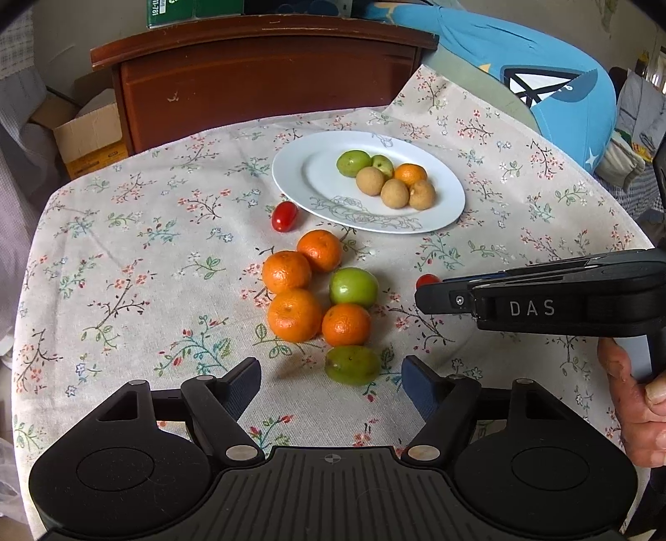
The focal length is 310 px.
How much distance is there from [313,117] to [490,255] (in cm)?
32.2

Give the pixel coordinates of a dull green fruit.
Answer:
(352, 365)

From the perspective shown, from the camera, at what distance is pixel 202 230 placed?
25.0 cm

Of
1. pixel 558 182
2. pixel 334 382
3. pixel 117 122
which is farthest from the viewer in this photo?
pixel 117 122

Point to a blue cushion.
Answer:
(554, 92)

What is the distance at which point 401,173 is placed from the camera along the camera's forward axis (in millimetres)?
292

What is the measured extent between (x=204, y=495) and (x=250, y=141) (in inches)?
15.02

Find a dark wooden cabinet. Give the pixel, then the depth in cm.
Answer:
[267, 79], 34.0 cm

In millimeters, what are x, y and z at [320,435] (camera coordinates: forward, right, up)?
(154, -7, -80)

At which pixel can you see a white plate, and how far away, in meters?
(308,183), 0.296 meters

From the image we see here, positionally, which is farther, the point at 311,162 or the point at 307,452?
the point at 311,162

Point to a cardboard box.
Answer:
[90, 140]

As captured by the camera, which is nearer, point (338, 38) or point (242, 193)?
point (242, 193)

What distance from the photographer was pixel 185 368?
0.170 m

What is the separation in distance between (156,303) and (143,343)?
0.034 m

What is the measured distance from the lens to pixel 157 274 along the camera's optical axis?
0.215 meters

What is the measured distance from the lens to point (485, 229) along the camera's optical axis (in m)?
0.288

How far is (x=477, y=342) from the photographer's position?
0.202 meters

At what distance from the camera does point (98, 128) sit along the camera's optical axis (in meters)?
0.345

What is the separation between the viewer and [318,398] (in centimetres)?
16.9

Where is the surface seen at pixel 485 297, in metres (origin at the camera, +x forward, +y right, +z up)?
(0.115, 0.061, -0.004)

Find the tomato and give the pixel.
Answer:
[427,280]

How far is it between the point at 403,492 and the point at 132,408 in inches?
3.30
